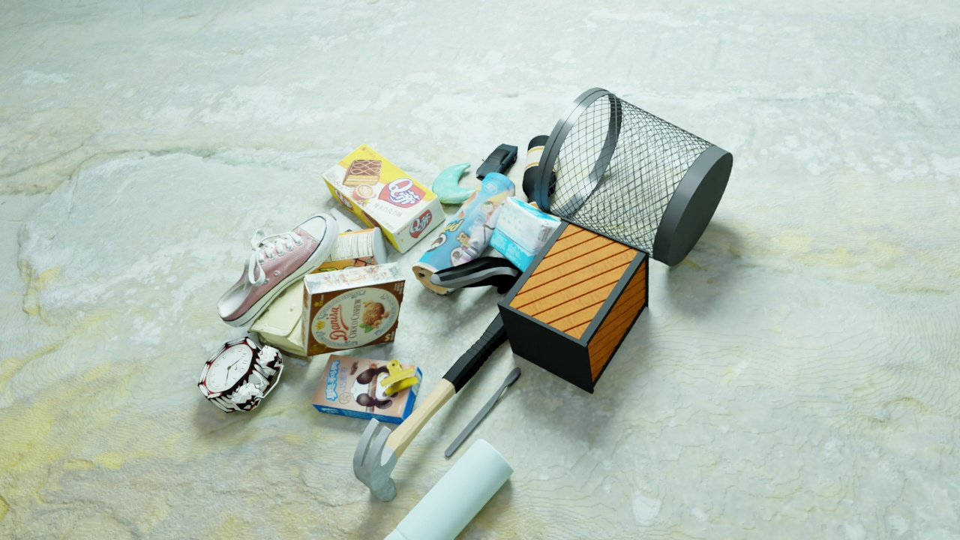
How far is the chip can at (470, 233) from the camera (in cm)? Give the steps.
Edges: (510, 180), (425, 287)
Physical size across the view ~ 23.1 cm
Size in pixels = sqrt((510 - 425)**2 + (287 - 180)**2) = 137 px
Focal length ~ 690 px
Depth = focal length * physical size / size in pixels = 690 * 23.1 / 137 = 116.3 cm
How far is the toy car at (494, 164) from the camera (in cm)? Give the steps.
Edges: (513, 145), (481, 180)
Physical size across the view ~ 8.6 cm
Size in pixels = sqrt((513 - 481)**2 + (180 - 145)**2) = 47 px
Depth = focal length * physical size / size in pixels = 690 * 8.6 / 47 = 126.3 cm
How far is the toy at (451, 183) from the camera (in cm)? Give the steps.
Edges: (431, 188), (473, 189)
Physical size across the view ~ 7.7 cm
Size in pixels = sqrt((473 - 431)**2 + (189 - 188)**2) = 42 px
Depth = focal length * physical size / size in pixels = 690 * 7.7 / 42 = 126.5 cm
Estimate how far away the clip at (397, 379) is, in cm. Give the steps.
Edges: (380, 384), (414, 369)
Physical size across the view ~ 5.4 cm
Size in pixels = sqrt((414 - 380)**2 + (384 - 369)**2) = 37 px
Depth = focal length * physical size / size in pixels = 690 * 5.4 / 37 = 100.7 cm
